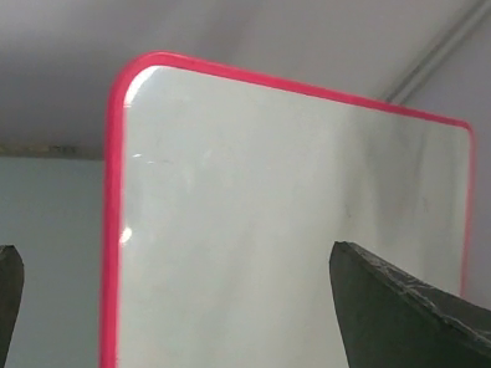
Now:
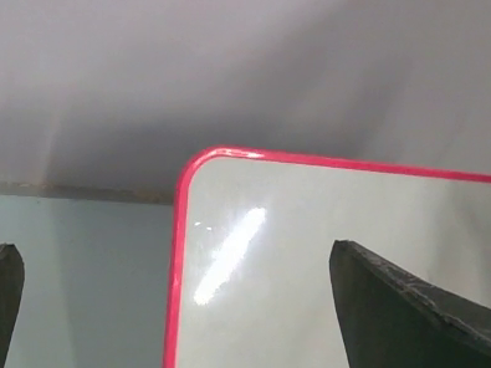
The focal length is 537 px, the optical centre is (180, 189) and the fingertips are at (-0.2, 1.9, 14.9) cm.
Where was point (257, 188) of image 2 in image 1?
[195, 109]
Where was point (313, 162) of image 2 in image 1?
[240, 77]
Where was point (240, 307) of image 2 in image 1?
[182, 265]
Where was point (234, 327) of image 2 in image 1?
[174, 294]
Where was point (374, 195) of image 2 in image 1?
[292, 124]
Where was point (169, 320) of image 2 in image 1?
[107, 290]
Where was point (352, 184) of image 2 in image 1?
[273, 108]
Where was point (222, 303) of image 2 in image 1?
[161, 262]
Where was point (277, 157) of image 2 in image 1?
[208, 68]
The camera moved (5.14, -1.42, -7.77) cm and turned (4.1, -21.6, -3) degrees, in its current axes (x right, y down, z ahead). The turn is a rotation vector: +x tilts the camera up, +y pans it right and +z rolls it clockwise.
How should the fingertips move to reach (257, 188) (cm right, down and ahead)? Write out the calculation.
Same point in image 1: (195, 109)
Lens distortion: small
Without the rotation = (195, 109) rotated by (-4.1, 21.6, 3) degrees = (413, 150)
Disparity in x = 413 - 257 = 156 px
Pixels from centre = 413 - 180 = 233 px
Depth = (focal length * move right - pixels from centre * move ahead) / disparity = (537 * 5.14 - 233 * (-7.77)) / 156 = (2760.18 - (-1810.41)) / 156 = 4570.59 / 156 = 29.3 cm
Right of the camera = (x - centre x) * depth / focal length = (257 - 180) * 29.3 / 537 = 4.2 cm
Down from the camera = (y - centre y) * depth / focal length = (188 - 189) * 29.3 / 537 = -0.1 cm
Offset = (right, down, depth) - fingertips = (4.2, -0.1, 29.3) - (-0.2, 1.9, 14.9) = (4.4, -2.0, 14.4) cm
Would the fingertips close on that exact spot? no
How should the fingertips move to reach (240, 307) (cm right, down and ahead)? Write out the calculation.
Same point in image 1: (182, 265)
Lens distortion: small
Without the rotation = (182, 265) rotated by (-4.1, 21.6, 3) degrees = (391, 318)
Disparity in x = 391 - 240 = 151 px
Pixels from centre = 391 - 180 = 211 px
Depth = (focal length * move right - pixels from centre * move ahead) / disparity = (537 * 5.14 - 211 * (-7.77)) / 151 = (2760.18 - (-1639.47)) / 151 = 4399.65 / 151 = 29.1 cm
Right of the camera = (x - centre x) * depth / focal length = (240 - 180) * 29.1 / 537 = 3.3 cm
Down from the camera = (y - centre y) * depth / focal length = (307 - 189) * 29.1 / 537 = 6.4 cm
Offset = (right, down, depth) - fingertips = (3.3, 6.4, 29.1) - (-0.2, 1.9, 14.9) = (3.5, 4.5, 14.2) cm
Would the fingertips close on that exact spot? no
